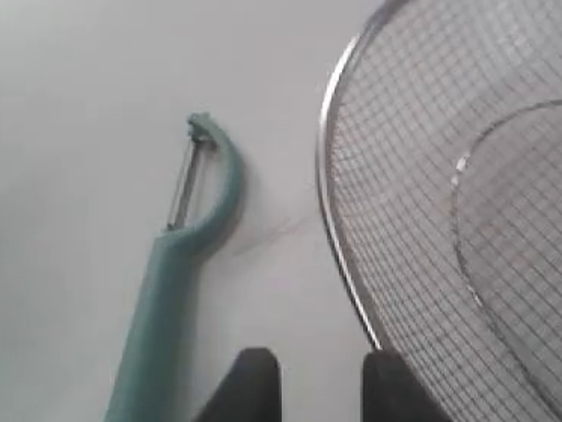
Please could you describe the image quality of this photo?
Slightly blurry, with soft, muted lighting.

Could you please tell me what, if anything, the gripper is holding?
Nothing between its fingers.

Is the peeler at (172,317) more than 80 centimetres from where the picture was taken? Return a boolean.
false

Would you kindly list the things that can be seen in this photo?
A green peeler, a round metal mesh strainer or basket, and two dark gripper fingertips are in view over a pale surface.

